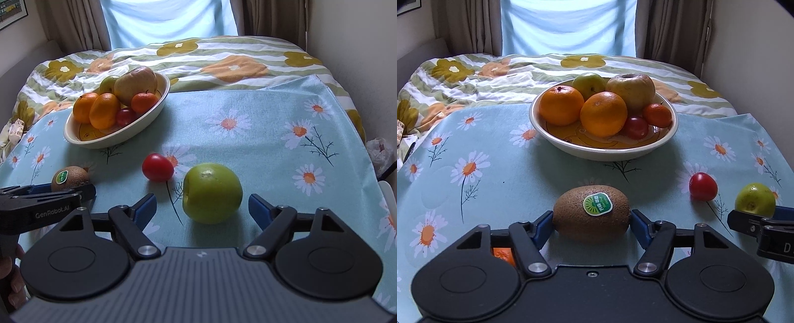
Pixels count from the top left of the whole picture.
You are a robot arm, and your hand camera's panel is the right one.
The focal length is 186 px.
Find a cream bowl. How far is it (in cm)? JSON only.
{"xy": [620, 152], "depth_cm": 17.4}
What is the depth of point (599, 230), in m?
0.126
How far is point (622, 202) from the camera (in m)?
0.137
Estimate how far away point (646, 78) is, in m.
0.226
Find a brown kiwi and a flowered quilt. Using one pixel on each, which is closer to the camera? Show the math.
Brown kiwi: at (591, 213), depth ~ 12.7 cm
Flowered quilt: at (496, 74), depth ~ 90.7 cm
Comparison: 12.7 < 90.7
Answer: brown kiwi
